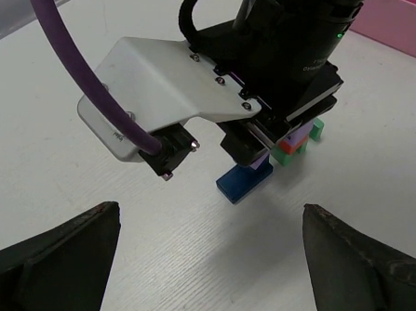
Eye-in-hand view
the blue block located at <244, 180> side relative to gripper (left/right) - right
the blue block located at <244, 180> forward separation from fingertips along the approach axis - 6.4 inches
